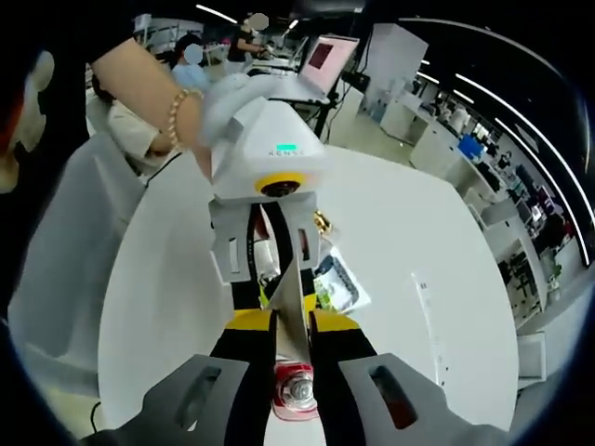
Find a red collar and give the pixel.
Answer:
(296, 395)

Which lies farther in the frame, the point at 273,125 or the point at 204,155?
the point at 204,155

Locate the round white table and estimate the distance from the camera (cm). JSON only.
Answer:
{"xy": [418, 279], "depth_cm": 35.1}

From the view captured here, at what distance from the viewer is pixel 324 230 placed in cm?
37.5

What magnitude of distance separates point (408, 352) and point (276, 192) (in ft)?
1.141

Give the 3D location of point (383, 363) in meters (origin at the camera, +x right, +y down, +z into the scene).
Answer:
(0.031, 0.049, 0.051)

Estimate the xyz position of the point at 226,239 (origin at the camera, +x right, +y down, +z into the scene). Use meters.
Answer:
(-0.051, 0.011, 0.144)

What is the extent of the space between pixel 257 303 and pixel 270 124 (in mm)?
126

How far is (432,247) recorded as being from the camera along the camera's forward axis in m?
0.423

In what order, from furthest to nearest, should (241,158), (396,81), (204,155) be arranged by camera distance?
(396,81) → (204,155) → (241,158)

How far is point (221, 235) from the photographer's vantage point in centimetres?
14.3

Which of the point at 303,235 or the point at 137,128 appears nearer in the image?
the point at 303,235

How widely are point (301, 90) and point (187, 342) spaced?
29.27 inches

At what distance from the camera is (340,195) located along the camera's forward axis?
458mm

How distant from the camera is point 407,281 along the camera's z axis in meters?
0.343

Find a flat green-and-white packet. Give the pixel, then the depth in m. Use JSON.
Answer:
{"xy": [337, 283], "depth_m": 0.307}

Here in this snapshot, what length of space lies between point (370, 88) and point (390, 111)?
0.884m

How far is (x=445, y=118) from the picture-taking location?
2849 mm

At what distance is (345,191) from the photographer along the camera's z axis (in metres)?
0.471

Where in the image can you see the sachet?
(290, 307)

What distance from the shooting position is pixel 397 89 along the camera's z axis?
103.06 inches
